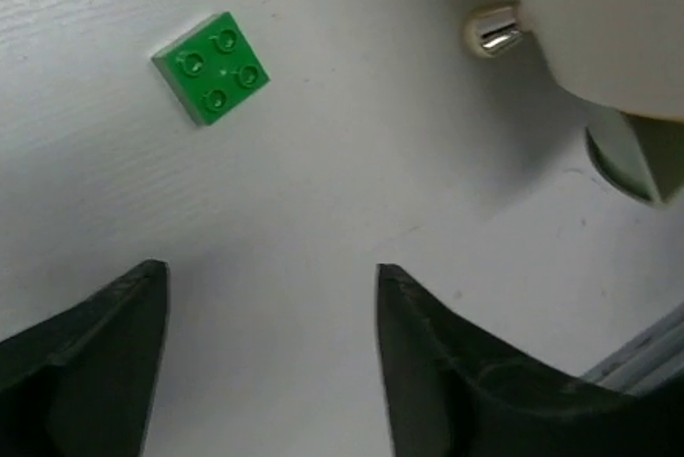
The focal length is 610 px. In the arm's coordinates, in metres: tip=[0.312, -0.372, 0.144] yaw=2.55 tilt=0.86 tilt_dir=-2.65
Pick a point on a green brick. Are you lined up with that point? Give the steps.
Green brick: at (214, 69)
Where the gripper would land if lowered straight down: (144, 210)
Offset right in the picture ≈ 0.023 m
Offset up in the picture ≈ 0.057 m
Picture right, in the arm's axes = (cos(yaw), sin(yaw)) = (cos(2.55), sin(2.55)) = (-0.830, 0.558)
Picture up, in the arm's axes = (-sin(yaw), cos(yaw)) = (-0.558, -0.830)
Move = offset right × picture right + offset up × picture up = 0.023 × (-0.830, 0.558) + 0.057 × (-0.558, -0.830) = (-0.051, -0.034) m
Goal = tip + move = (0.312, -0.372) + (-0.051, -0.034) = (0.261, -0.406) m
Length of the move = √((-0.051)² + (-0.034)²) = 0.061 m
Lined up (within 0.02 m)? 0.061 ≥ 0.02, so no
